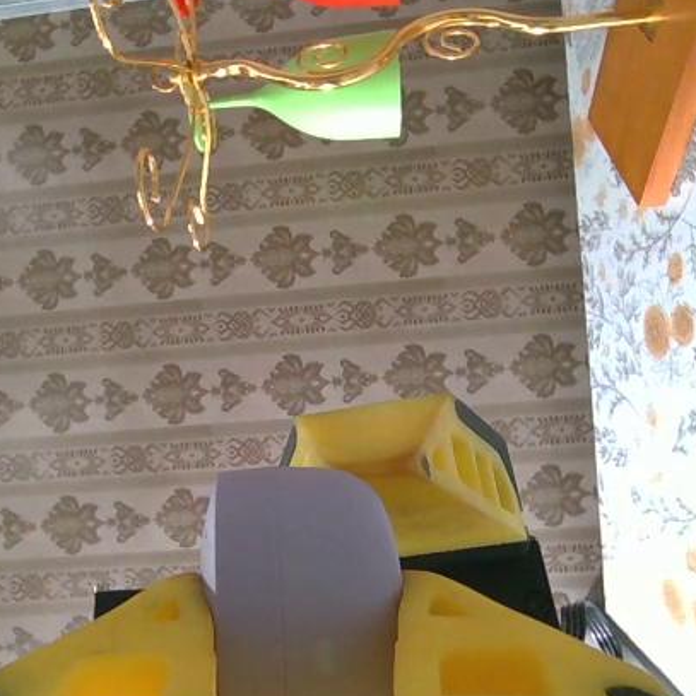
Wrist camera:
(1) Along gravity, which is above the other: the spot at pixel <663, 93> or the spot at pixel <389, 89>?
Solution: spot at pixel <389, 89>
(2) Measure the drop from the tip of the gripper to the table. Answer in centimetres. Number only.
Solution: 23.6
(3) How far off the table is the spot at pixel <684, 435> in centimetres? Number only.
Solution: 0.0
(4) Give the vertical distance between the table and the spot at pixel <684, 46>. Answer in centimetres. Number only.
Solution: 1.6
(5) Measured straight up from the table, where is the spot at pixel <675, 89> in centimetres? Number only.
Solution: 1.7
